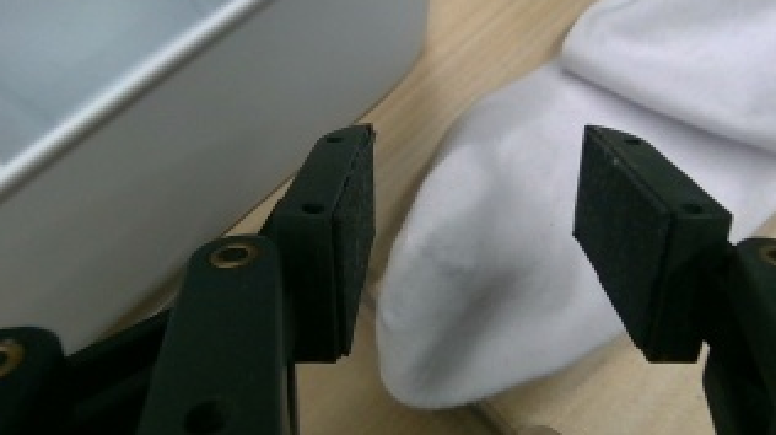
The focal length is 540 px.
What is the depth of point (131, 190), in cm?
11.2
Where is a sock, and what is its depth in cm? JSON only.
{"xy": [764, 55], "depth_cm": 17.2}
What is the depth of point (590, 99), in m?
0.175
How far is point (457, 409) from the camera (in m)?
0.140
